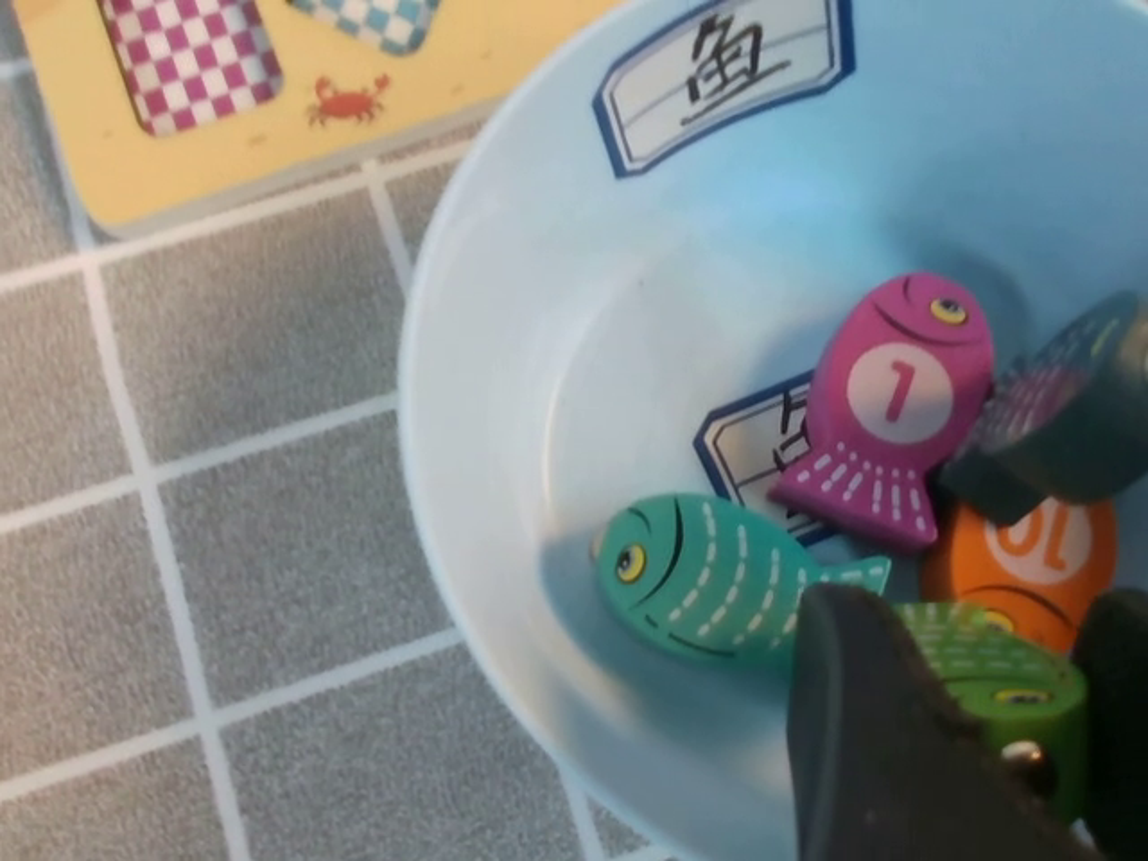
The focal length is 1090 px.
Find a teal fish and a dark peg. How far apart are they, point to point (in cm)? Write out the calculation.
Teal fish: pixel (718, 574), depth ≈ 14.7 cm
Dark peg: pixel (1068, 422), depth ≈ 12.3 cm
Difference across the image ≈ 4.1 cm
Depth difference = 14.7 − 12.3 = 2.4 cm
Straight-line distance = √(difference across the image² + depth difference²) = √(4.1² + 2.4²) = 4.8 cm
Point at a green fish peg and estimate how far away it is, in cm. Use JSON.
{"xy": [996, 673], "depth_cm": 11.3}
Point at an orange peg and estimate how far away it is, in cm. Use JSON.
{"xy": [1023, 558], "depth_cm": 15.0}
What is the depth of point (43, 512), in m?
0.165
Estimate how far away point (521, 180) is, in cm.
14.1
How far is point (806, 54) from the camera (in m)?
0.154
